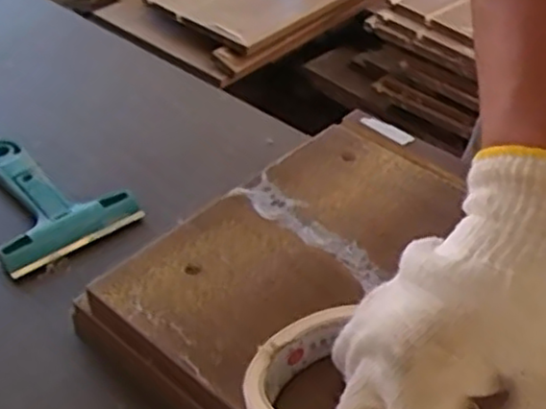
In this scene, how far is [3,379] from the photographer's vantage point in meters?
0.420

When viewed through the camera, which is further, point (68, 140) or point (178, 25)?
point (178, 25)

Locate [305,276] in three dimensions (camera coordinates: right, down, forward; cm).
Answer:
(1.8, 4.1, 41.2)

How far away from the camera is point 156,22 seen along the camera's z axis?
1.330 metres

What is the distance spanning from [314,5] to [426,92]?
0.275 metres

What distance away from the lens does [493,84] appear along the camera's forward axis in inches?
12.49

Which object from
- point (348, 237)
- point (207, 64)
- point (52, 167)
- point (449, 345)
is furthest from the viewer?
point (207, 64)

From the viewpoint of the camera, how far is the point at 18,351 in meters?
0.433

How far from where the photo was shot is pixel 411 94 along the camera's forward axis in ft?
4.318

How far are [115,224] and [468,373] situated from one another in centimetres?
30.9

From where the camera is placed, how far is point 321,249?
1.407 feet

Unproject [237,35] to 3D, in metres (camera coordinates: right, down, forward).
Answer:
(-0.063, -0.304, 1.296)

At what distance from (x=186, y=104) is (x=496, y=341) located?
42.6 cm

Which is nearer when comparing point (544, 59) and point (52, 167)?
point (544, 59)

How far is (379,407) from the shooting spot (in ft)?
0.969

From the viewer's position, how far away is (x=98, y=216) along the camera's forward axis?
0.515 m

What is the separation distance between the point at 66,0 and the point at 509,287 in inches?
53.83

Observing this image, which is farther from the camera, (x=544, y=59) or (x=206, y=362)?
(x=206, y=362)

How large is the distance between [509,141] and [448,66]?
3.392ft

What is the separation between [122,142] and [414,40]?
0.827m

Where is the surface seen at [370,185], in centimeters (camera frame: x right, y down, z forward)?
(6.5, -1.3, 48.2)

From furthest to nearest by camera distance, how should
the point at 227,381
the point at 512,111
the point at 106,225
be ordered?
the point at 106,225 → the point at 227,381 → the point at 512,111

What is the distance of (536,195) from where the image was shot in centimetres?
28.4
